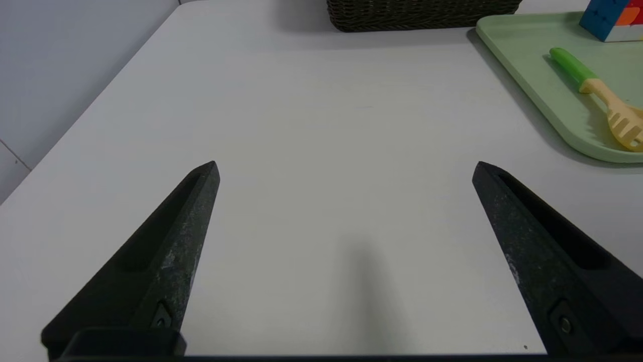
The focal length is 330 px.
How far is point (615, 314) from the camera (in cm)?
6.3
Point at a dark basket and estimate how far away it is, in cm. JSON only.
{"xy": [358, 15], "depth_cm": 39.9}
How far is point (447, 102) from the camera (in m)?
0.29
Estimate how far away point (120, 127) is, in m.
0.30
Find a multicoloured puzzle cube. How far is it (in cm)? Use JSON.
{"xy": [613, 16], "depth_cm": 35.2}
